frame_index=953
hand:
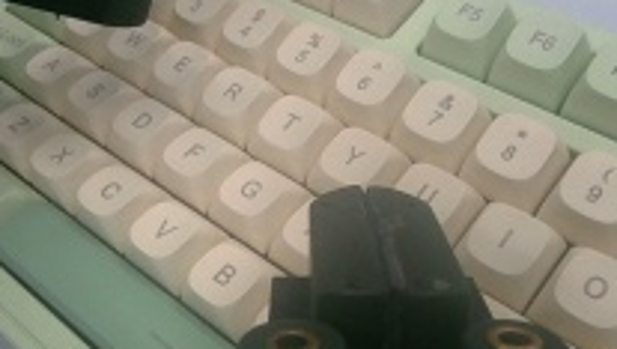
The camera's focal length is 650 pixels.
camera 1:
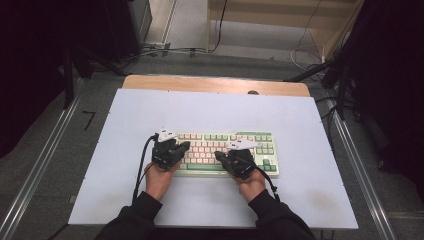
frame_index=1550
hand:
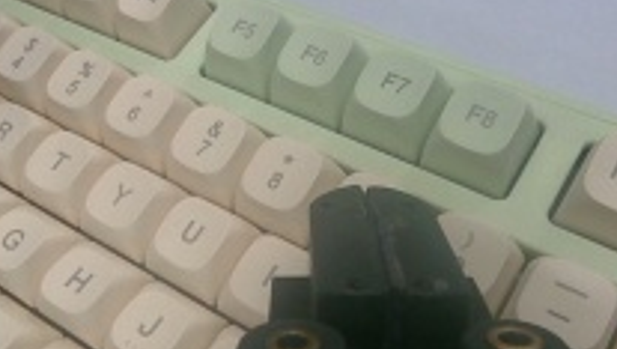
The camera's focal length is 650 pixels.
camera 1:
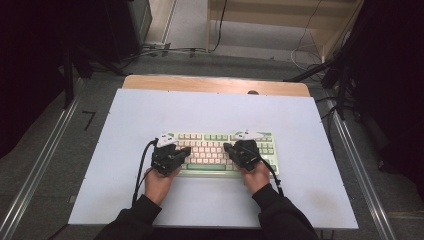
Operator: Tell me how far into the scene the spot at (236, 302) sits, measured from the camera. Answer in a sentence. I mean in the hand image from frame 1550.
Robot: Its depth is about 11.7 cm.
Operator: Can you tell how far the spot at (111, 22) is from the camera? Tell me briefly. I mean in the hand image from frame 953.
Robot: Depth: 14.6 cm.
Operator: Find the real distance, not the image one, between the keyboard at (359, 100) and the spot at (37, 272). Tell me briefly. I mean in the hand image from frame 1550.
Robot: Around 7.2 cm, point to point.
